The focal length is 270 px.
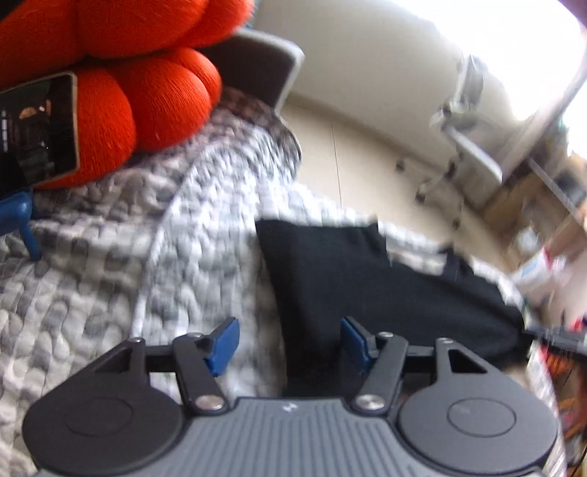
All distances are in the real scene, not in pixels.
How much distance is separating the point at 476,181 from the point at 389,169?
0.967 meters

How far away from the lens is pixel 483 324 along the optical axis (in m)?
0.257

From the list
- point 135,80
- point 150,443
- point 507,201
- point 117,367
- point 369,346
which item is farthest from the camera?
point 507,201

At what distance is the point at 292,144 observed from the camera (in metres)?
0.479

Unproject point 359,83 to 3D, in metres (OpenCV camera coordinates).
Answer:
(0.487, -1.223, 1.585)

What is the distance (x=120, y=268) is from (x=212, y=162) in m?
0.163

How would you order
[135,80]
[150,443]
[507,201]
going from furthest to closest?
1. [507,201]
2. [135,80]
3. [150,443]

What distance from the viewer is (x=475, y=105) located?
1304mm

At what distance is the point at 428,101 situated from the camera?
1.593m

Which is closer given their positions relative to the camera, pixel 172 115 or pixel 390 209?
pixel 172 115

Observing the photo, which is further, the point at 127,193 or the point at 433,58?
the point at 433,58

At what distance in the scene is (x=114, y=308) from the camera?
0.510ft

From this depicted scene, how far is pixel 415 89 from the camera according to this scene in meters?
1.551

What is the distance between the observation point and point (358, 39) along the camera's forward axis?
1.344m

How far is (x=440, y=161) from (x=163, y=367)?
2.407 m

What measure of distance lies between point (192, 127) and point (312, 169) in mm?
1006

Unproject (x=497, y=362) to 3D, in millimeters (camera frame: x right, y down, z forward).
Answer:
(243, 121, 234)

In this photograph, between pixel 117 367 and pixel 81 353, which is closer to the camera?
pixel 117 367

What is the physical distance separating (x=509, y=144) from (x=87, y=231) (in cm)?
249.5

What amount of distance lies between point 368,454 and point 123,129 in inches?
10.50

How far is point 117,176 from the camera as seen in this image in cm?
21.2

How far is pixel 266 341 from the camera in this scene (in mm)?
171

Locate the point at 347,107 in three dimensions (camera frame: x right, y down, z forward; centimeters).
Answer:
(42.1, -108.6, 173.3)
